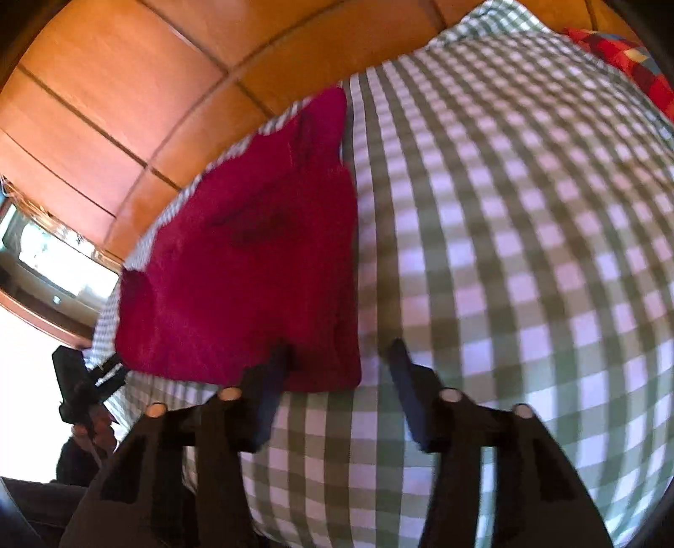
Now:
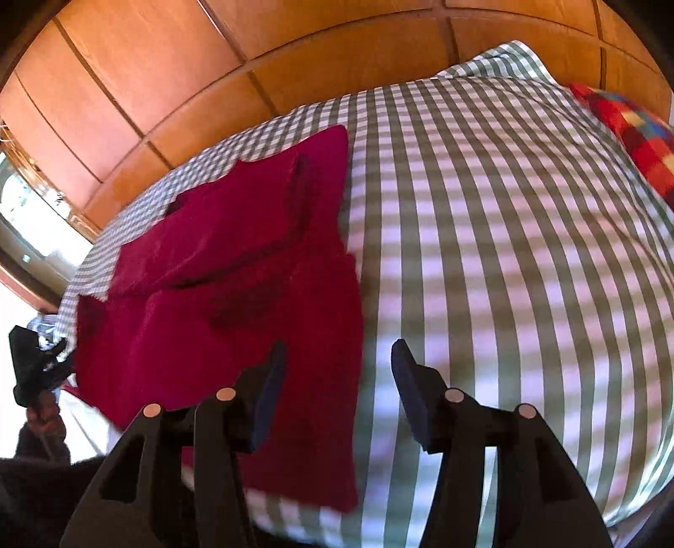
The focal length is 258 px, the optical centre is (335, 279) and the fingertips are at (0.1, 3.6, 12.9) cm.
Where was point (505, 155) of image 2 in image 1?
[520, 111]
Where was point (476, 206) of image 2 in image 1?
[500, 173]
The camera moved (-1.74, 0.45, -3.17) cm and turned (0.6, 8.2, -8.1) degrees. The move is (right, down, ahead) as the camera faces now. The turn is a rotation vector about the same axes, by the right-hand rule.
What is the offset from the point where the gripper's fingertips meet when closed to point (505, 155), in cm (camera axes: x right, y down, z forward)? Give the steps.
In image 1: (520, 111)
Lens distortion: too large to triangulate
Estimated depth ≈ 21.1 cm
Right of the camera ≈ 18.5 cm
Down from the camera ≈ -13.5 cm
From the fingertips = (right, down, depth) − fingertips = (18.5, -13.5, 21.1) − (0.1, 3.6, 12.9) = (18.4, -17.1, 8.2) cm
Between the fingers? no
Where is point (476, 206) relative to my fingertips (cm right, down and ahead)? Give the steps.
In image 1: (500, 173)
Lens distortion: too large to triangulate
Estimated depth ≈ 19.5 cm
Right of the camera ≈ 12.3 cm
Down from the camera ≈ -6.4 cm
From the fingertips = (right, down, depth) − fingertips = (12.3, -6.4, 19.5) − (0.1, 3.6, 12.9) = (12.2, -10.0, 6.6) cm
Between the fingers? no
